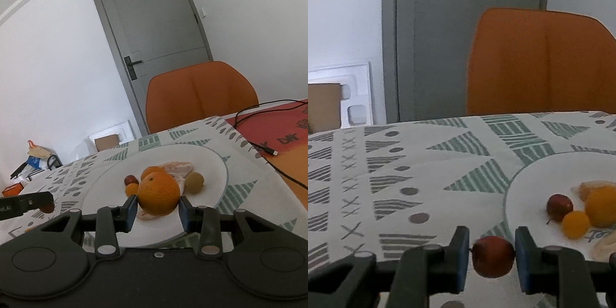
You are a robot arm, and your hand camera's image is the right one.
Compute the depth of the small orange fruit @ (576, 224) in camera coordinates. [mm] 268 millimetres
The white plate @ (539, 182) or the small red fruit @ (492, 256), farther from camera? the white plate
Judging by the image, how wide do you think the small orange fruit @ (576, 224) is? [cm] 2.8 centimetres
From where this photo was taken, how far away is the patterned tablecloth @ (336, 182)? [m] 0.324 metres
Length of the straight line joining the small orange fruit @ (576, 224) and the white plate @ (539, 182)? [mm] 60 millimetres
